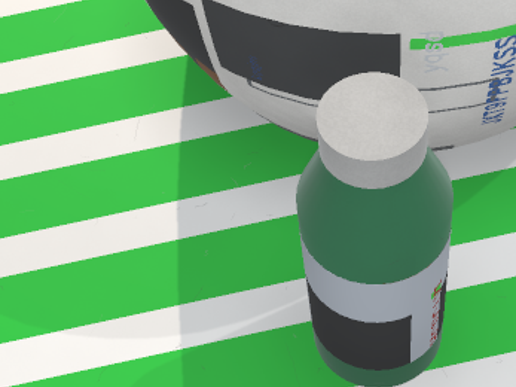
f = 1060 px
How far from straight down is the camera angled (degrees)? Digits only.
35
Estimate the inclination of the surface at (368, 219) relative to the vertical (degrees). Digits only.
23
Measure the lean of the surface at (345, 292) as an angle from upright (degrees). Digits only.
0
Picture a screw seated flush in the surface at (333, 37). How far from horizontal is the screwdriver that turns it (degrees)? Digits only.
4
